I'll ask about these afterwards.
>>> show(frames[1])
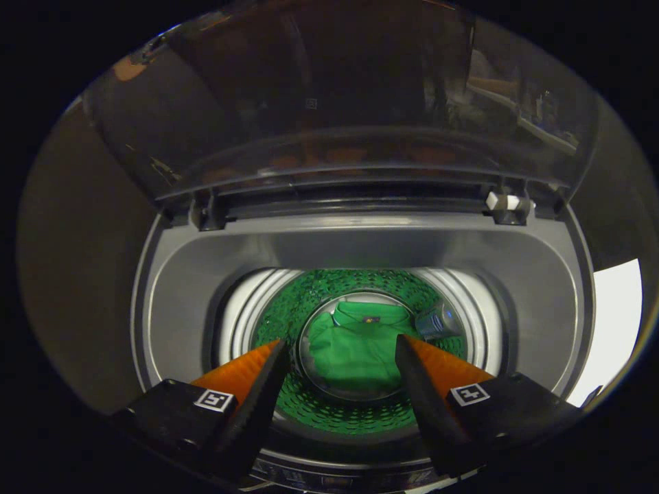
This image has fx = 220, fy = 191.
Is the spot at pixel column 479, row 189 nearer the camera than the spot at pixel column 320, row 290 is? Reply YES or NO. YES
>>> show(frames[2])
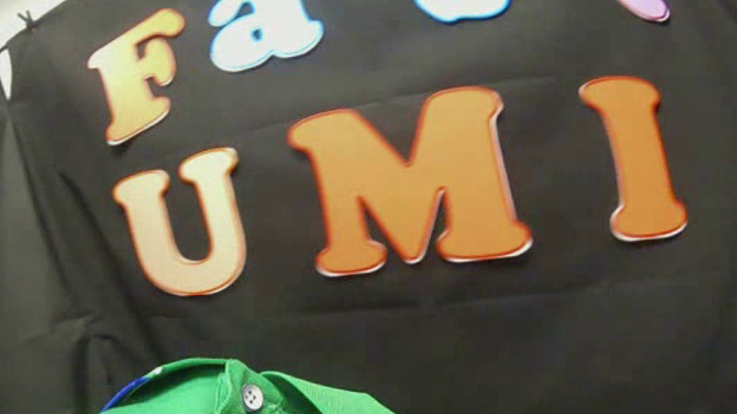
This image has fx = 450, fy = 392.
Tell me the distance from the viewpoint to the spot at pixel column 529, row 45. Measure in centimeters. 77.0 cm
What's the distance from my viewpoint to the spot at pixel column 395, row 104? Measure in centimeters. 82.3 cm
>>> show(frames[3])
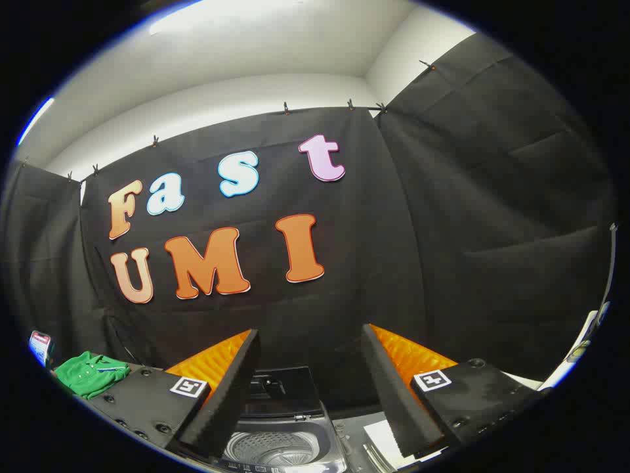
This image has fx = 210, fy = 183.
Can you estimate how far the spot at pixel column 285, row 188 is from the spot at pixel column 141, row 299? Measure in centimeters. 102.7 cm
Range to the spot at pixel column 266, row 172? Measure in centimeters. 97.8 cm
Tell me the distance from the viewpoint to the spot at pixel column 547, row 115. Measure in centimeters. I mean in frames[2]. 75.1 cm
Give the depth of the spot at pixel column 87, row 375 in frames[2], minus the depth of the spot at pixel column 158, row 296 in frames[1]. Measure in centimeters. 82.6 cm
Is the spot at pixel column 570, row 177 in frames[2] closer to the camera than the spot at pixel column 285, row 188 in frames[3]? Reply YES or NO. YES
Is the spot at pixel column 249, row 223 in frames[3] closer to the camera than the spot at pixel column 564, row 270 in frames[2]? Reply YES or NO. NO
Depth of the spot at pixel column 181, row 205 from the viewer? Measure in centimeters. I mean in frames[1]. 17.1 cm
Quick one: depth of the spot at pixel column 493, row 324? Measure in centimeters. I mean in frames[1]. 15.5 cm
